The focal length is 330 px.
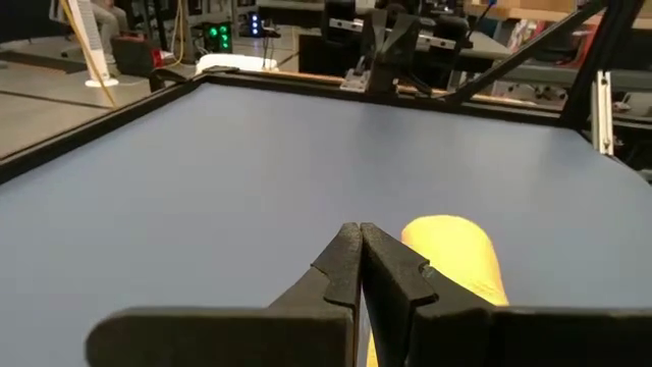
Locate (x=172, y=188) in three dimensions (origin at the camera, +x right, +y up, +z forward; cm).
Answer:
(-18.0, 0.0, 37.8)

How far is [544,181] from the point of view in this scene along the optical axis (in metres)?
0.43

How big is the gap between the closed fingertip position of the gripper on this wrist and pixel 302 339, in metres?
0.07

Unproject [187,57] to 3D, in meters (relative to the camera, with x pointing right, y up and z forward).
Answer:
(-1.768, 1.635, 4.112)

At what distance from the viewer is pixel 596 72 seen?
560mm

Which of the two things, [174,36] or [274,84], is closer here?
[274,84]

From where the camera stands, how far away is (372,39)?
0.43 metres

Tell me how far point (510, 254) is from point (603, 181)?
0.805ft

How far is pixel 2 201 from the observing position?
0.34 metres

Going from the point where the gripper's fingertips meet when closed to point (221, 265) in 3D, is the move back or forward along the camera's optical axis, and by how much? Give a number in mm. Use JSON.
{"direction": "forward", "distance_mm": 177}

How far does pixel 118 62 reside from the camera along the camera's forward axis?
12.085ft

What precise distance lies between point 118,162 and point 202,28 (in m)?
4.42

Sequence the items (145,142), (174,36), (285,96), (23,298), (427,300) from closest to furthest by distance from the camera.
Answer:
1. (427,300)
2. (23,298)
3. (145,142)
4. (285,96)
5. (174,36)

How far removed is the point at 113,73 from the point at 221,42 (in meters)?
1.32

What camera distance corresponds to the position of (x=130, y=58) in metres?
3.63

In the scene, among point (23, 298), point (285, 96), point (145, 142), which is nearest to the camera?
point (23, 298)

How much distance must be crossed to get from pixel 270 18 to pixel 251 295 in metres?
1.06

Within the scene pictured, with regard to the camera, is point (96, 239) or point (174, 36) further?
point (174, 36)

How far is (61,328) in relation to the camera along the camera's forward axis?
227mm

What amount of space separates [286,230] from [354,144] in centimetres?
21.7

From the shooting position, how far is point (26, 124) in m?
2.59

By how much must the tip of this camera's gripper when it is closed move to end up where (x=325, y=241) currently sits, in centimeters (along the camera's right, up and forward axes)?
(-1.3, -3.2, 21.1)

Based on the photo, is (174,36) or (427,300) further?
(174,36)

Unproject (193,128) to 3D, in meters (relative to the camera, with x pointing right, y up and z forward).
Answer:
(-0.213, 0.093, 0.516)

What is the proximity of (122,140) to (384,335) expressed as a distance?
0.50 meters

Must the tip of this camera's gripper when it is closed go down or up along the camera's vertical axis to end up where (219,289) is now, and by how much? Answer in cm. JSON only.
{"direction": "down", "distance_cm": 6.2}

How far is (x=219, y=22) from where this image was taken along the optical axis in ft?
13.66
